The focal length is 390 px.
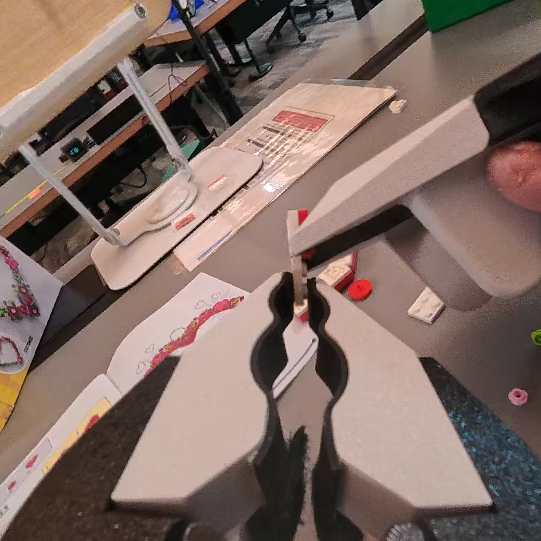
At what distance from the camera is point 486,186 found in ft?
0.391

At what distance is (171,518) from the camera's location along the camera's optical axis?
0.192ft

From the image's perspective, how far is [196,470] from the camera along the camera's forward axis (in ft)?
0.216

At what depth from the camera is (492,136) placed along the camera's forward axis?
109mm

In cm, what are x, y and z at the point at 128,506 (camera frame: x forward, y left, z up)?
(6.1, 2.3, -3.9)

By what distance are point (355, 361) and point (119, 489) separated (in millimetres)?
56

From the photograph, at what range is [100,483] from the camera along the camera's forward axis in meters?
0.065

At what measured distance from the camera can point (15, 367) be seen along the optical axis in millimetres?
400

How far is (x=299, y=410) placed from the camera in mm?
217

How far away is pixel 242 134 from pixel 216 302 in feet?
1.039

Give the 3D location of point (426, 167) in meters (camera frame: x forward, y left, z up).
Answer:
(0.114, -0.046, 0.029)

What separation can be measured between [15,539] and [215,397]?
3.9cm

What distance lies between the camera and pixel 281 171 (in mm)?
433

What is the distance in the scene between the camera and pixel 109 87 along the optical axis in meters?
3.925

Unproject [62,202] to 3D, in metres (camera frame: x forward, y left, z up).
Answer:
(1.617, 0.787, 0.244)
